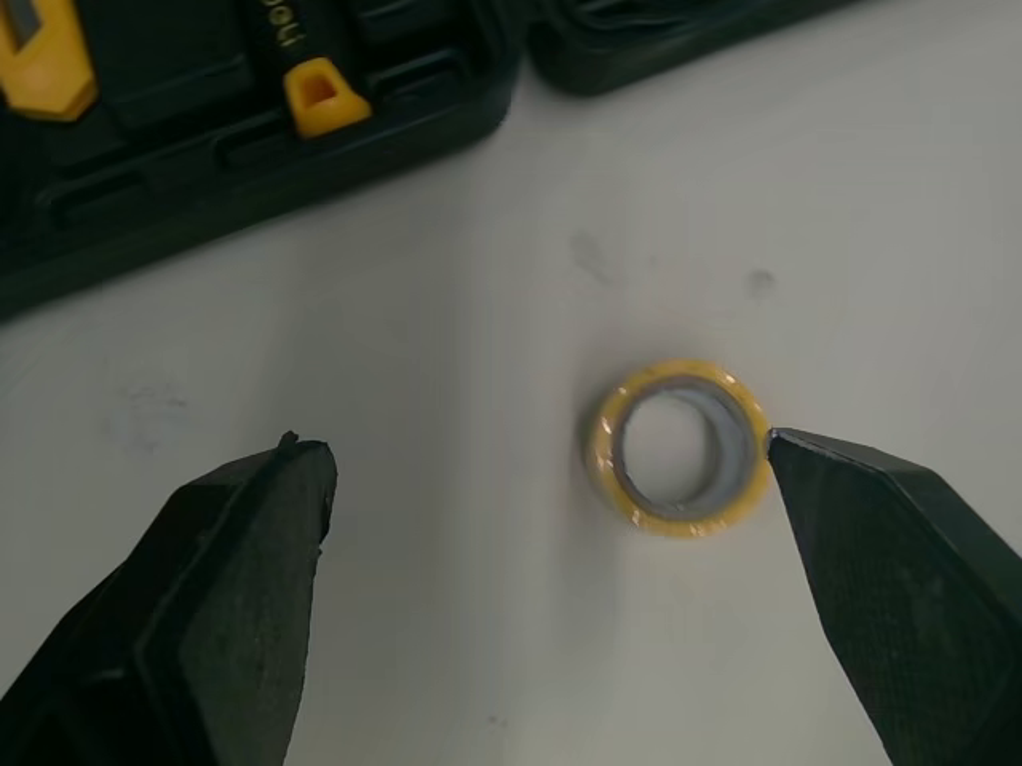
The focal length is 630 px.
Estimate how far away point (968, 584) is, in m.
0.06
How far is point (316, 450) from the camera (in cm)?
9.5
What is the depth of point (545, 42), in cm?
16.7
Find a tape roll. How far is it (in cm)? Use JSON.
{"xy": [740, 474], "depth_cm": 15.9}
